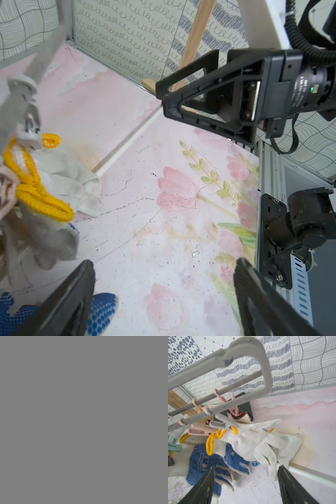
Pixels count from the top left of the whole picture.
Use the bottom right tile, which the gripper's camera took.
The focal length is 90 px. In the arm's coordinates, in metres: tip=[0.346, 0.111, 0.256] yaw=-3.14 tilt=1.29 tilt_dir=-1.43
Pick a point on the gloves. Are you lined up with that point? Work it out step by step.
Gloves: pixel (257, 446)
Spot straight below the gripper: (284, 502)
Error right in the image ≈ -0.021 m
Error up in the image ≈ 0.093 m
Image right, in the arm's axes = (cos(yaw), sin(yaw)) = (cos(-3.14), sin(-3.14)) = (-1.000, -0.002)
Image up, in the arm's axes = (-sin(yaw), cos(yaw)) = (0.002, -1.000)
Move = error right × image right + error up × image up = -0.021 × (-1.000, -0.002) + 0.093 × (0.002, -1.000) = (0.021, -0.093) m
Target = tip + move = (0.346, 0.111) + (0.021, -0.093) = (0.367, 0.018) m
Length of the move = √(0.021² + (-0.093)²) = 0.095 m
Lined up (within 0.02 m)? 0.095 ≥ 0.02, so no
